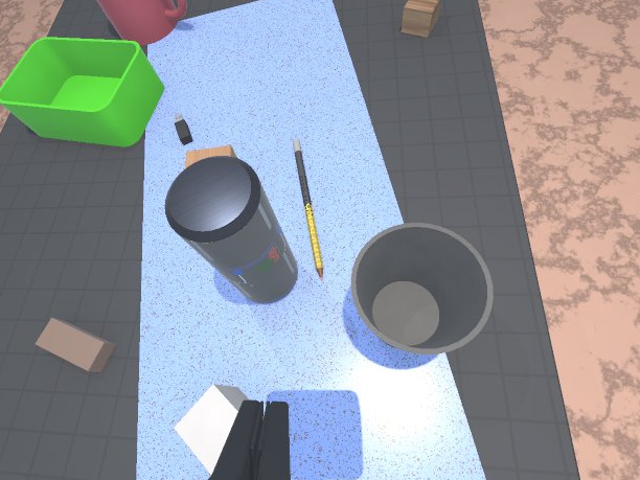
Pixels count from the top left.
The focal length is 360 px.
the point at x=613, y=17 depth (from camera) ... 1348 millimeters
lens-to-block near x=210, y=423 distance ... 218 millimeters
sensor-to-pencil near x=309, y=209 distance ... 323 millimeters
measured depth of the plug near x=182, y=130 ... 372 millimeters
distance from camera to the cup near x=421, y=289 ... 287 millimeters
